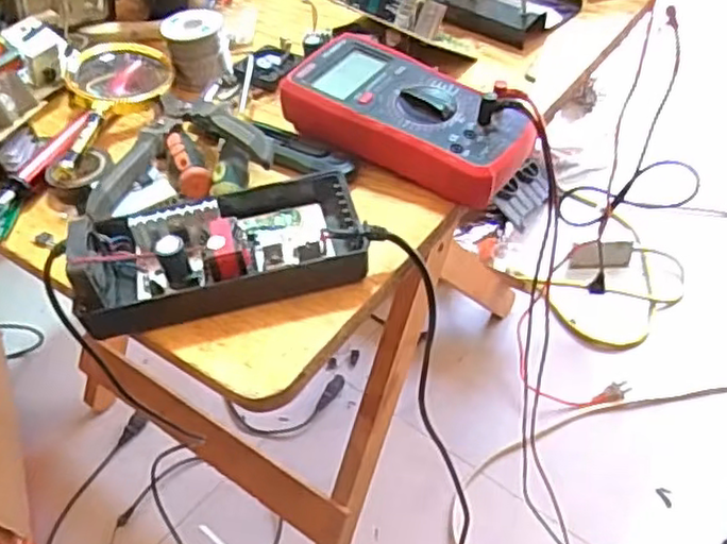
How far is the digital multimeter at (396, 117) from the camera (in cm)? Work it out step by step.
Edge pixels: (295, 67), (515, 173)
Real size ≈ 18.3 cm
Size in pixels = √((515 − 295)² + (173 − 67)²) = 244 px
Focal length ≈ 710 px
Depth = focal length × real size ÷ size in pixels = 710 × 18.3 ÷ 244 = 53.2 cm
